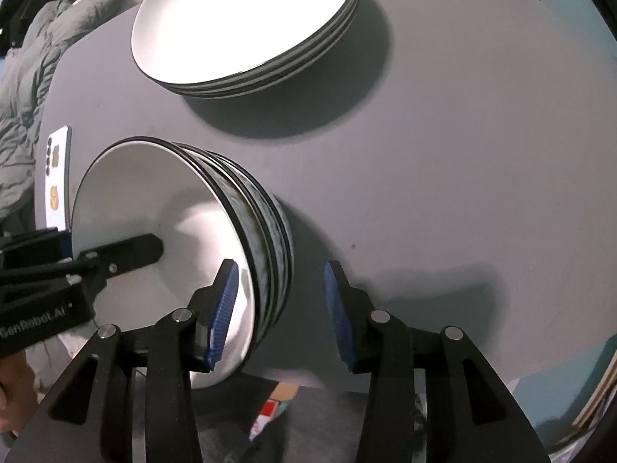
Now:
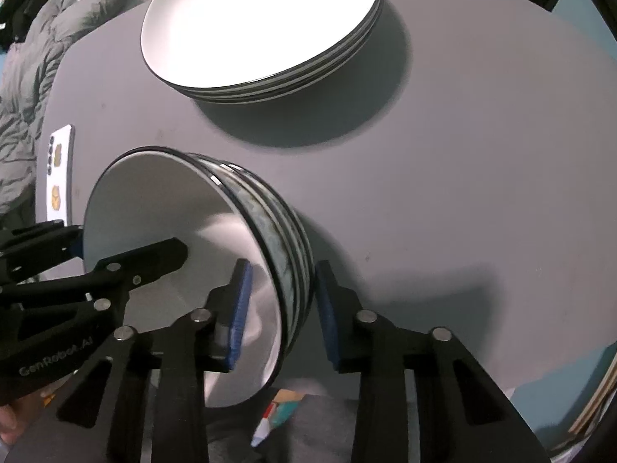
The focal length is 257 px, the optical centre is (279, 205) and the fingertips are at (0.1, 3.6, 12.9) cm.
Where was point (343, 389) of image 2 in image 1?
[343, 384]
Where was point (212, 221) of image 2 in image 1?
[194, 213]
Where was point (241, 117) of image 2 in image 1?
[226, 111]
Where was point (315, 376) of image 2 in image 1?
[310, 369]
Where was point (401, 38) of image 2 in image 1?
[382, 29]
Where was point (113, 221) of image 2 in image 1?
[99, 213]
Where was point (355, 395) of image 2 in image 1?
[354, 390]
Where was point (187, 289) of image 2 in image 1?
[166, 280]
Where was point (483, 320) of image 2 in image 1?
[485, 318]
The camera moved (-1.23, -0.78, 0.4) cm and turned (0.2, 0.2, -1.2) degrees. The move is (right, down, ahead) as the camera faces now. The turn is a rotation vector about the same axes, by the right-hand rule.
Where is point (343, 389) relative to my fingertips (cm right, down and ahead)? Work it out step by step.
In image 1: (343, 384)
Lens distortion: too large to triangulate
Depth by eye ≈ 16.0 cm
Right of the camera ≈ 5.1 cm
Down from the camera ≈ 14.6 cm
From the fingertips = (right, down, depth) - fingertips = (5.1, 14.6, 16.0) - (0.1, 3.6, 12.9) = (5.0, 11.0, 3.1) cm
Would closing now pinch that exact spot? no
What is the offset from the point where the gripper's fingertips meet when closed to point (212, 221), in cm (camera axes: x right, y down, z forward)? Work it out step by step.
In image 1: (194, 213)
Lens distortion: too large to triangulate
Depth by eye ≈ 16.8 cm
Right of the camera = (x - centre x) * depth / focal length = (212 - 279) * 16.8 / 257 = -4.4 cm
Down from the camera = (y - centre y) * depth / focal length = (221 - 205) * 16.8 / 257 = 1.0 cm
From the fingertips = (right, down, depth) - fingertips = (-4.4, 1.0, 16.8) - (0.1, 3.6, 12.9) = (-4.5, -2.6, 3.9) cm
Would closing now pinch that exact spot? no
